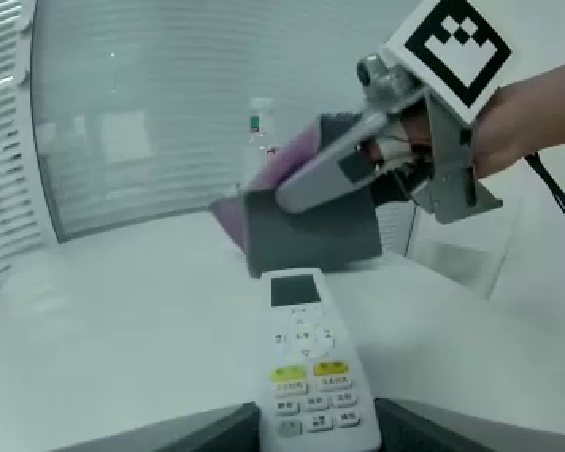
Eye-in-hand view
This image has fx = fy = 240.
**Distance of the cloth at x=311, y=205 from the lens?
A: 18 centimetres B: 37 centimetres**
A: 18 centimetres

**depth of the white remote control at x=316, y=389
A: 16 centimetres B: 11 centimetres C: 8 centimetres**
C: 8 centimetres

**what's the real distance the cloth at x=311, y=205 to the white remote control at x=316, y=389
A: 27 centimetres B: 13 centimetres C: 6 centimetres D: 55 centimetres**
B: 13 centimetres

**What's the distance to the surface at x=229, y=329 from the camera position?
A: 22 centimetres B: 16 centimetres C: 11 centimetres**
B: 16 centimetres

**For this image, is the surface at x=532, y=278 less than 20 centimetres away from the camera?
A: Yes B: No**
B: No

